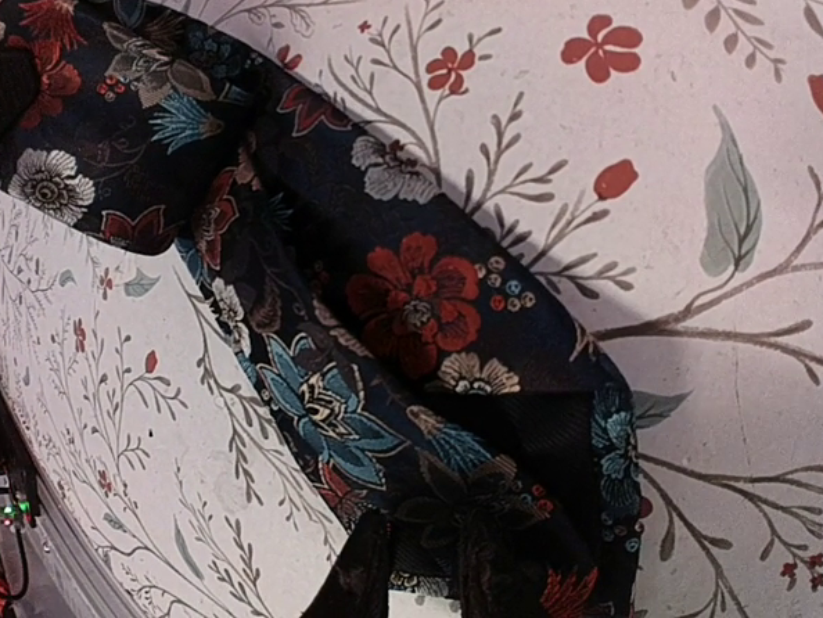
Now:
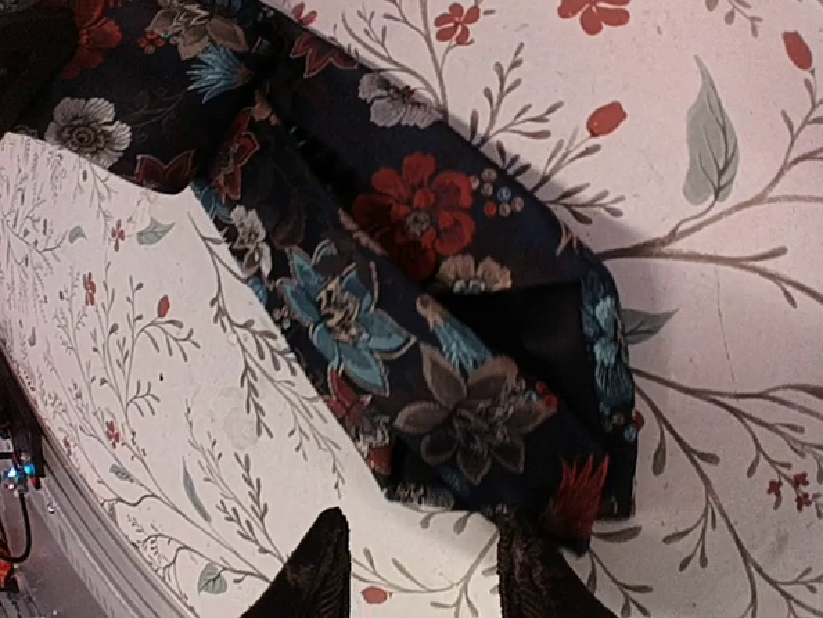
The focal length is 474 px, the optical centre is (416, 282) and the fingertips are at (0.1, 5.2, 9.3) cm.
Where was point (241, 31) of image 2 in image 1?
[207, 77]
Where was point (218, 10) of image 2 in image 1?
[202, 56]
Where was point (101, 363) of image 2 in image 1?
[92, 412]
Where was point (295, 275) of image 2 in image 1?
[275, 363]
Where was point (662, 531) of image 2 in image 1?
[669, 614]
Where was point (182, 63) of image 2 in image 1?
[144, 111]
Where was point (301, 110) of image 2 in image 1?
[288, 173]
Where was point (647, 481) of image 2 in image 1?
[654, 567]
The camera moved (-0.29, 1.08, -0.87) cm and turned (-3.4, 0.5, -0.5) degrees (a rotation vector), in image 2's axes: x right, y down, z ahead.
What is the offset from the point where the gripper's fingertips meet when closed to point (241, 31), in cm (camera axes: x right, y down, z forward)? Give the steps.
Same point in image 1: (207, 77)
Lens distortion: too large to triangulate
Depth ≈ 12.3 cm
Right of the camera ≈ -5.3 cm
Down from the camera ≈ -7.6 cm
Offset = (right, down, depth) - fingertips = (-5.3, -7.6, 12.3) - (0.1, 5.2, 9.3) = (-5.4, -12.8, 3.0) cm
Would the fingertips close on that exact spot? no
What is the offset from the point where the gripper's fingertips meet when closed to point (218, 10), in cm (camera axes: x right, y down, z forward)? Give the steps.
Same point in image 1: (202, 56)
Lens distortion: too large to triangulate
Depth ≈ 11.7 cm
Right of the camera ≈ -5.9 cm
Down from the camera ≈ -8.1 cm
Offset = (right, down, depth) - fingertips = (-5.9, -8.1, 11.7) - (0.1, 5.2, 9.3) = (-6.0, -13.3, 2.4) cm
Would the fingertips close on that exact spot? no
